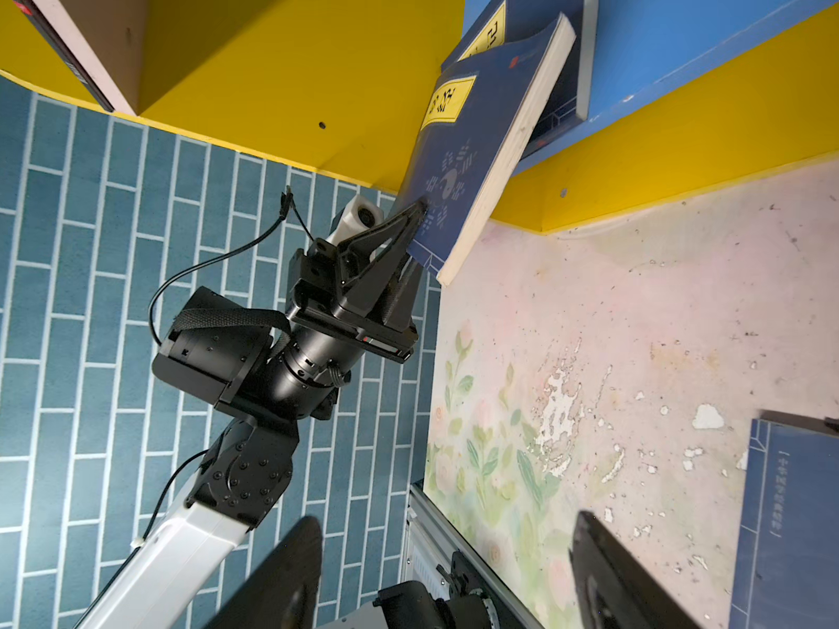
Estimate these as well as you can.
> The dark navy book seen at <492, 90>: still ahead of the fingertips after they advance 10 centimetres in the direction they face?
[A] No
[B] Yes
[B]
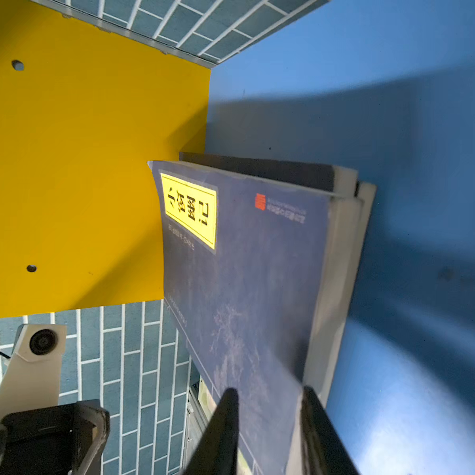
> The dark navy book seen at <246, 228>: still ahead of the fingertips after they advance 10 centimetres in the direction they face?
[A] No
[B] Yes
[A]
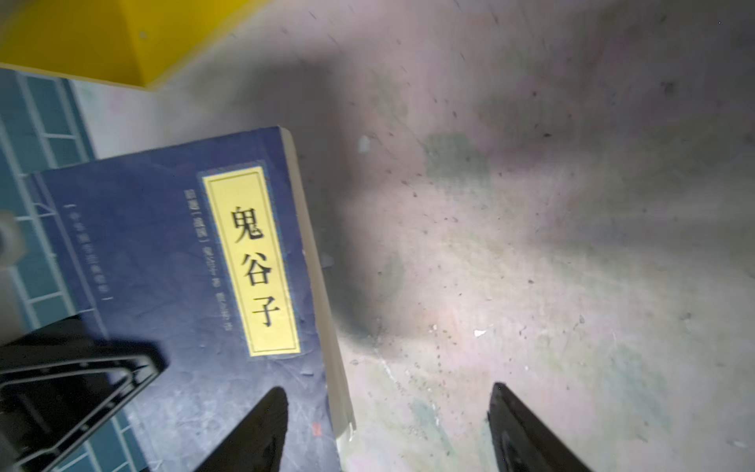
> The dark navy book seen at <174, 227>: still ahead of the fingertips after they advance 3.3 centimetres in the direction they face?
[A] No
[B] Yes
[B]
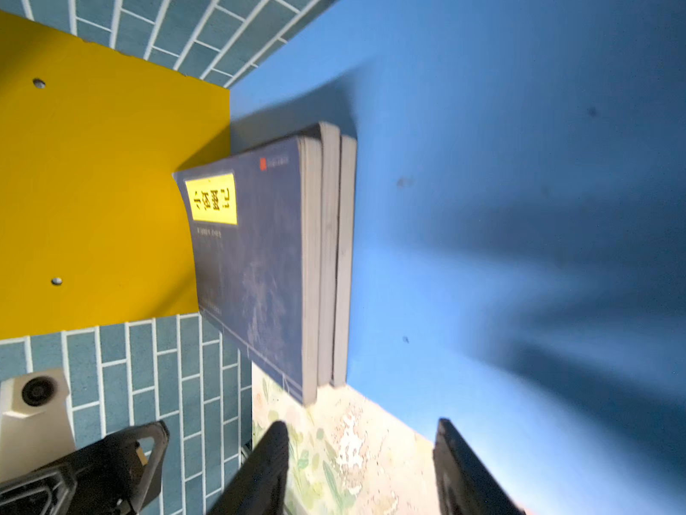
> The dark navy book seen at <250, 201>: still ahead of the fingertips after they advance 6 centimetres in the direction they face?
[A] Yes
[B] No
[A]
